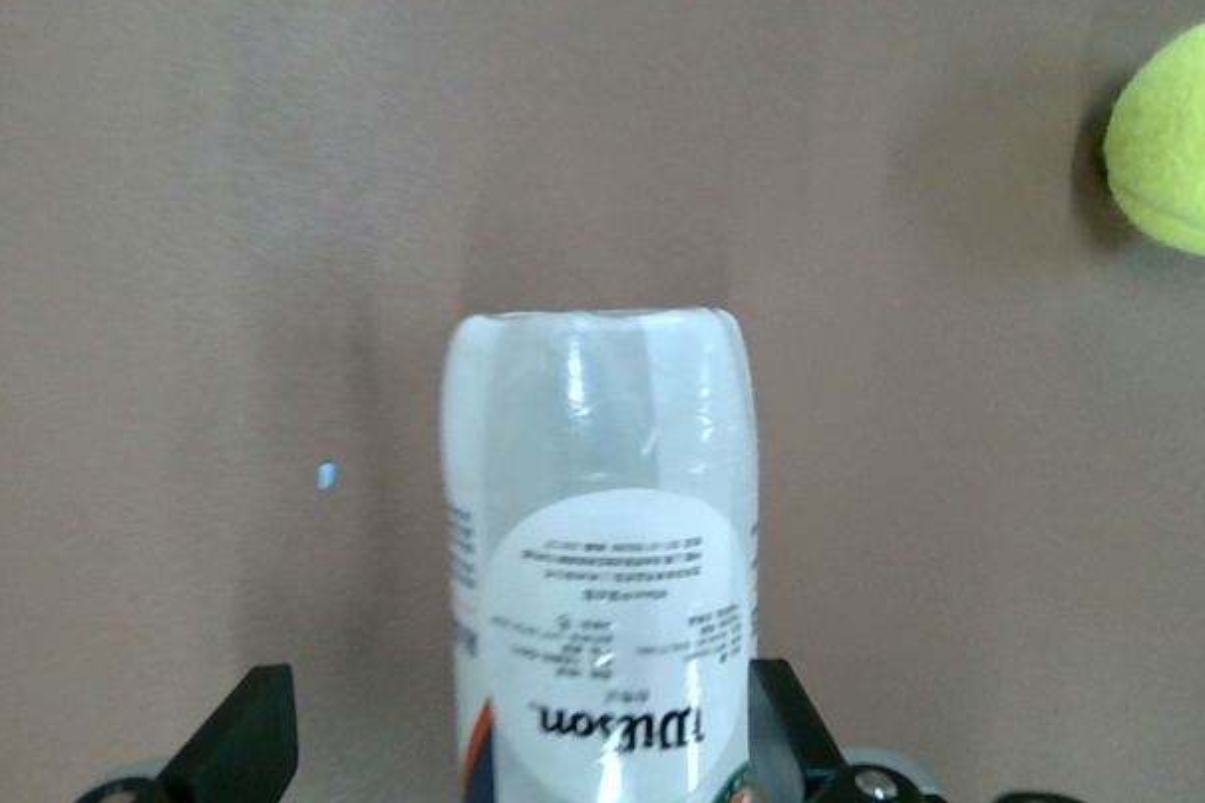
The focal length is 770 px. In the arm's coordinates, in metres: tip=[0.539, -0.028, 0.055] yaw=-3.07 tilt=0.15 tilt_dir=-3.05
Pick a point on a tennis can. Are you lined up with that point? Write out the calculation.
Tennis can: pixel (605, 631)
Going straight down, the gripper lands at: (520, 664)
Gap right in the picture ~ 0.018 m
Gap up in the picture ~ 0.009 m
Picture right, in the arm's axes = (cos(yaw), sin(yaw)) = (cos(-3.07), sin(-3.07)) = (-0.997, -0.072)
Picture up, in the arm's axes = (-sin(yaw), cos(yaw)) = (0.072, -0.997)
Move = gap right * picture right + gap up * picture up = 0.018 * (-0.997, -0.072) + 0.009 * (0.072, -0.997) = (-0.017, -0.010) m
Goal = tip + move = (0.539, -0.028) + (-0.017, -0.010) = (0.522, -0.038) m
Distance to move = sqrt((-0.017)**2 + (-0.010)**2) = 0.01972 m
Lined up (within 0.02 m)? 0.01972 < 0.02, so yes
